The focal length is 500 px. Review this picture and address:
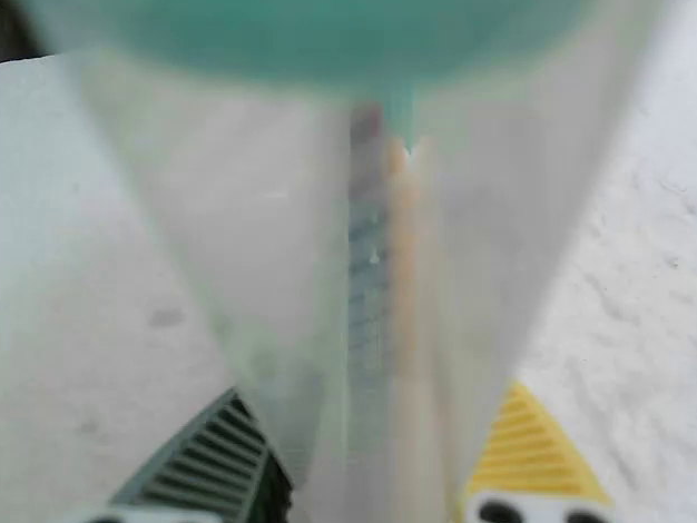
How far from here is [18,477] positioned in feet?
0.647

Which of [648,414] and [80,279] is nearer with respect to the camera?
[648,414]

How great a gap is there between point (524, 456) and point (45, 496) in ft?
0.642

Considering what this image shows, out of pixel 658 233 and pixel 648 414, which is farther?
pixel 658 233

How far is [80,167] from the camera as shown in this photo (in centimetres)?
31.2

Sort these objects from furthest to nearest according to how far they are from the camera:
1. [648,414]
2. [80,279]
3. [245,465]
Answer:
[80,279], [648,414], [245,465]

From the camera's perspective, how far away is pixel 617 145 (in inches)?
10.56

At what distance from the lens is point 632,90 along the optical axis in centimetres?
29.0

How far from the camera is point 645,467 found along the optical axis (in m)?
0.193

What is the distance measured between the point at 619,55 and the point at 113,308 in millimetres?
306

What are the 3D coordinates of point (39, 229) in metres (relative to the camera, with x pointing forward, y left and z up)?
(0.280, 0.171, 0.018)

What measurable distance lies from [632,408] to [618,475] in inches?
1.17

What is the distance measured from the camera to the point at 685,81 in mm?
347

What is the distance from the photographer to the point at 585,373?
0.218 m

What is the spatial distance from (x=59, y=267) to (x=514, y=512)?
265 mm

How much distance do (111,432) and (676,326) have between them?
0.825ft

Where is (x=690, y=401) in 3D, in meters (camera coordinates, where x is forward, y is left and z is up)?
(0.208, -0.142, -0.058)

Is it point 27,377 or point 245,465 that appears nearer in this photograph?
point 245,465

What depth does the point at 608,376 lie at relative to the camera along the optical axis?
217 mm

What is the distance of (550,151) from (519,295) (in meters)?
0.078

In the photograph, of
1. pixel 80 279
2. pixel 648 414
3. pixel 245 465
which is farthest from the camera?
pixel 80 279

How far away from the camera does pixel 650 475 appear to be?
0.626ft

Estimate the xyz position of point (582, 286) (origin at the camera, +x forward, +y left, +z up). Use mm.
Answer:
(246, -114, -12)
